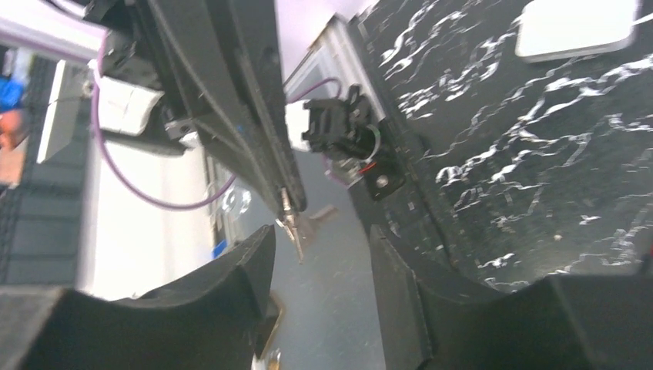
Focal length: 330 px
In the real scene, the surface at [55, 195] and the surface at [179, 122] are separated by 2.233 m, point to point.
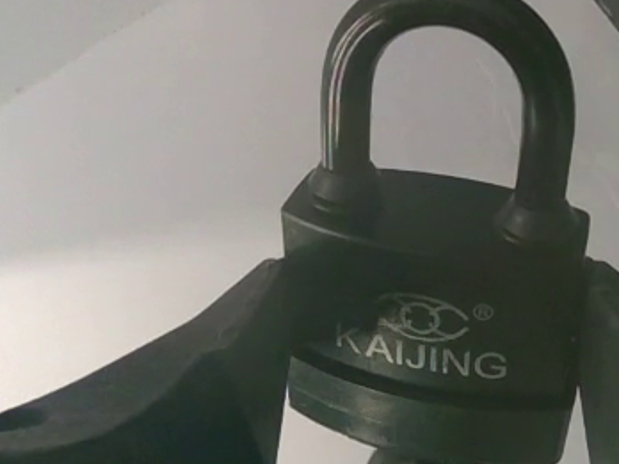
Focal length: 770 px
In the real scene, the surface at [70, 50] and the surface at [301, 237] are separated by 0.729 m, point to point.
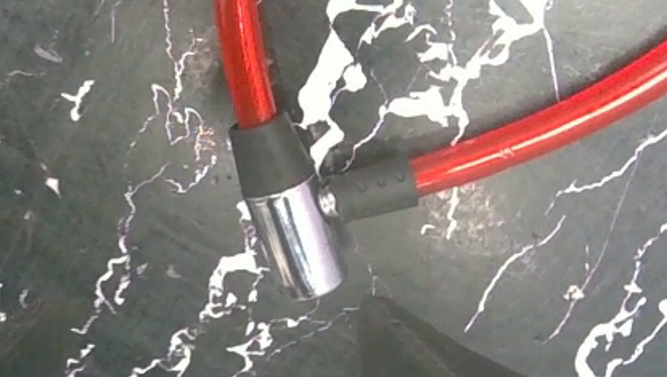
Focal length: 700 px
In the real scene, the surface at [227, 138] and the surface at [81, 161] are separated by 0.054 m, point to point.
